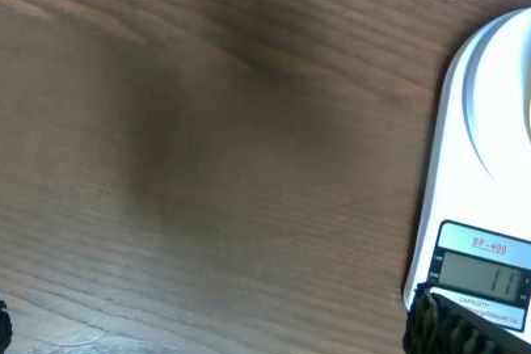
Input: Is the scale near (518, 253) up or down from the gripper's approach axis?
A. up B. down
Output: B. down
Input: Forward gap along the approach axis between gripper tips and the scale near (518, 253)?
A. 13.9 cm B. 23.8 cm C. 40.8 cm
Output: A. 13.9 cm
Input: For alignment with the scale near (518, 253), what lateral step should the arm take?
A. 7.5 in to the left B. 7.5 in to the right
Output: B. 7.5 in to the right
